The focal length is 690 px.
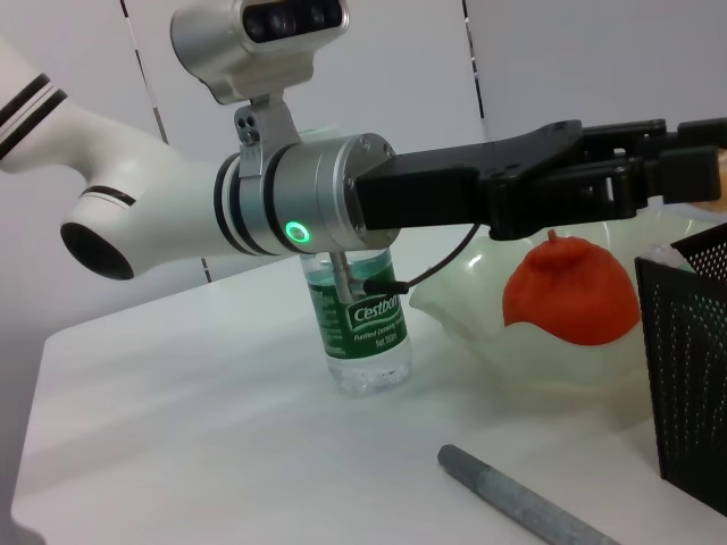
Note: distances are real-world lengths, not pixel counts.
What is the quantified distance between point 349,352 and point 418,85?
524mm

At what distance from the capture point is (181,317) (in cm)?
72.8

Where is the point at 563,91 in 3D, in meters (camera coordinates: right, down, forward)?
(0.210, -0.200, 0.756)

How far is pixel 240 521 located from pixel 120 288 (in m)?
0.519

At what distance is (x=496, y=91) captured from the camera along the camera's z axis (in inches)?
34.34

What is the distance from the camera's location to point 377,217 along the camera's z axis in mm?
312

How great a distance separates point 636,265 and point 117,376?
0.466 m

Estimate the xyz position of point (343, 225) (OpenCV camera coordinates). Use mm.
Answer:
(-13, -22, 315)

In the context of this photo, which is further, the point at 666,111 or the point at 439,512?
the point at 666,111

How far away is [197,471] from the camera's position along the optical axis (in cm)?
41.7

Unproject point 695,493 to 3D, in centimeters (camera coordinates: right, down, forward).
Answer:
(14.0, 9.5, 30.1)

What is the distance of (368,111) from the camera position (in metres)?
0.870

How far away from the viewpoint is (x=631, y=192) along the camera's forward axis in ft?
0.858

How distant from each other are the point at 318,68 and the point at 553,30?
0.276 meters

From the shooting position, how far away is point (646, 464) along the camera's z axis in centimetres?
33.2

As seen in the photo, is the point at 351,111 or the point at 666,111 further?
the point at 351,111

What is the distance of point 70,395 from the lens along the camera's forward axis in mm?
581

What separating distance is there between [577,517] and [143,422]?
0.321 m

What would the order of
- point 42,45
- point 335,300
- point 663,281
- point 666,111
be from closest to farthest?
point 663,281 < point 335,300 < point 666,111 < point 42,45

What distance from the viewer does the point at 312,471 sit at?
39.0cm

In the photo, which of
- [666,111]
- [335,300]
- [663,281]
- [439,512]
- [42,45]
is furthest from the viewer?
[42,45]

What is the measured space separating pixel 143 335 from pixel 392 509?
0.430m

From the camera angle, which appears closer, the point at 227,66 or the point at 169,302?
the point at 227,66
